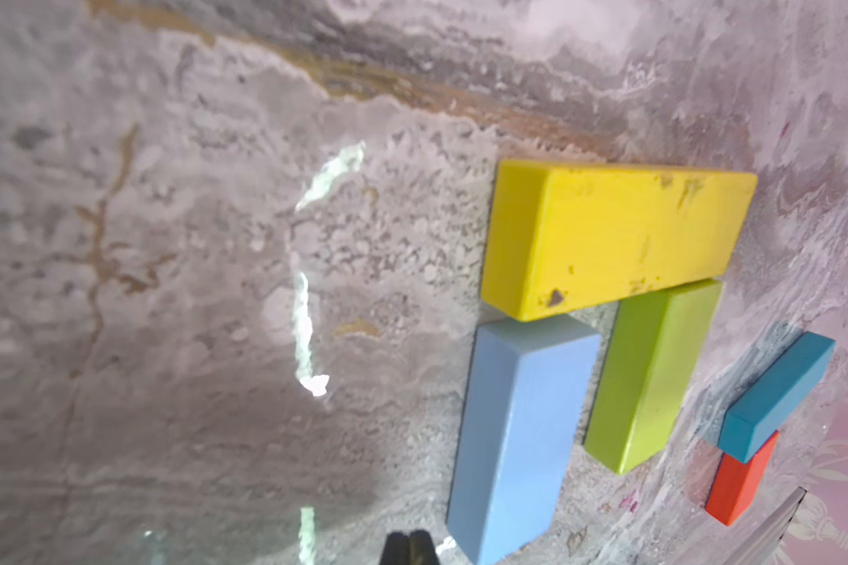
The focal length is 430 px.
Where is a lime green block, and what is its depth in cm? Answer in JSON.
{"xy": [659, 334], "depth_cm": 12.3}
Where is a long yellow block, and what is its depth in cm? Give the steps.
Position in the image: (600, 233)
Opposite edges: (616, 299), (622, 166)
Apparent size = sqrt((622 - 616)^2 + (299 - 166)^2) = 133 px
Real size ≈ 2.9 cm
Depth = focal length * real size / apparent size = 430 * 2.9 / 133 = 9.4 cm
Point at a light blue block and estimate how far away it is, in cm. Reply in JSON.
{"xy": [533, 359], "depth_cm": 9.2}
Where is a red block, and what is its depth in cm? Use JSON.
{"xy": [739, 478], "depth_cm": 25.4}
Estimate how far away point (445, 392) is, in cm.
10.3
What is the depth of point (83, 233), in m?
0.054
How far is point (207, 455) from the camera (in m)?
0.075
